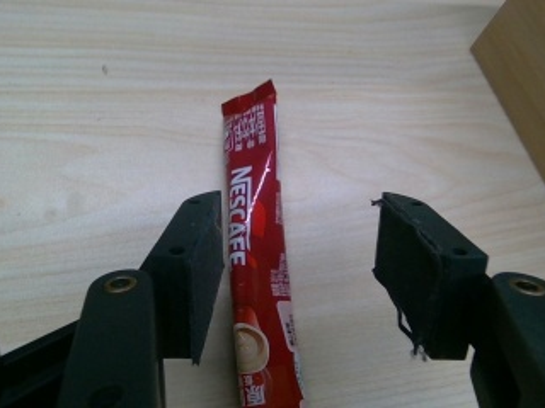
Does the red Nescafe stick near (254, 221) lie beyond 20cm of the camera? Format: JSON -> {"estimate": false}
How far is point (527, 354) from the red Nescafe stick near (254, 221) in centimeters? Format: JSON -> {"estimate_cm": 8.7}
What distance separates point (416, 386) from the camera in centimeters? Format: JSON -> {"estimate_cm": 12.3}
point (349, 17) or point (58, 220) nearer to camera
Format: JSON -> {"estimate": "point (58, 220)"}
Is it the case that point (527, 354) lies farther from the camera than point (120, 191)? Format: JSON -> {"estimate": false}
